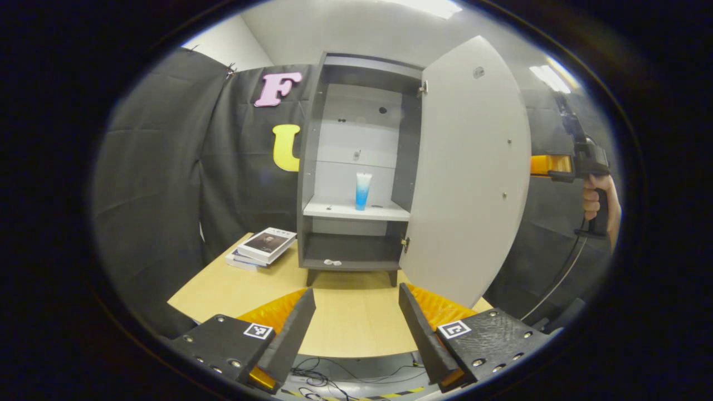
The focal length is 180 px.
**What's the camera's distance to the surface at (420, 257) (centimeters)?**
46.2

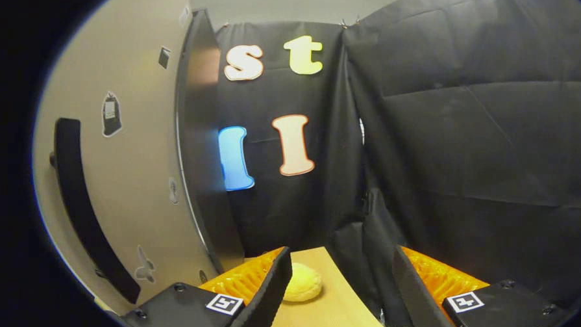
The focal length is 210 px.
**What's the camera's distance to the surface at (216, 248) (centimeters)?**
39.3

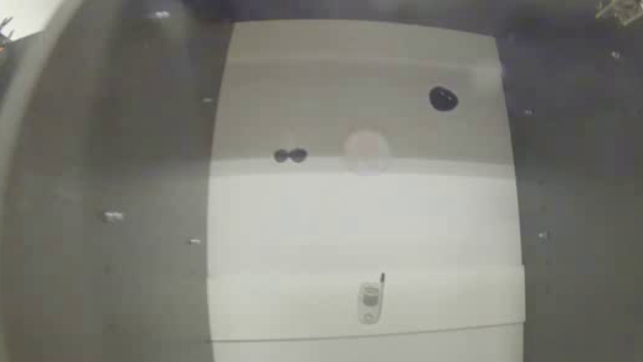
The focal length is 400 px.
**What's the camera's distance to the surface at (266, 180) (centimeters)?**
45.5

